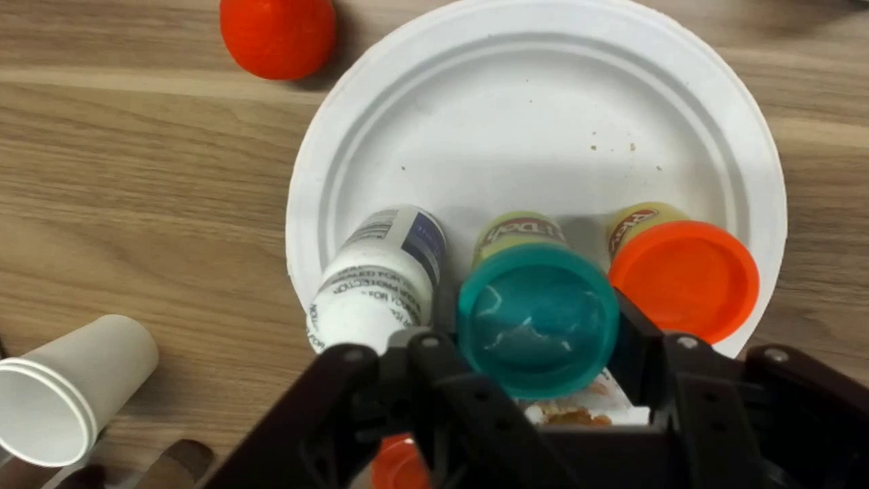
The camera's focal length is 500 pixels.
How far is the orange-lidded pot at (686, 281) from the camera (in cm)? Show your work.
Physical size ≈ 5.2 cm
Edge pixels: (640, 231), (743, 324)
Apparent size = √((743 - 640)² + (324 - 231)²) = 139 px
Depth = focal length · physical size / apparent size = 500 · 5.2 / 139 = 18.7 cm
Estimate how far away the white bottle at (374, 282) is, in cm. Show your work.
Physical size ≈ 4.3 cm
Edge pixels: (324, 271), (434, 295)
Apparent size = √((434 - 324)² + (295 - 271)²) = 113 px
Depth = focal length · physical size / apparent size = 500 · 4.3 / 113 = 19.0 cm
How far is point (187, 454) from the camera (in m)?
0.32
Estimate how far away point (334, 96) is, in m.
0.21
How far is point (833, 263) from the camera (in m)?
0.23
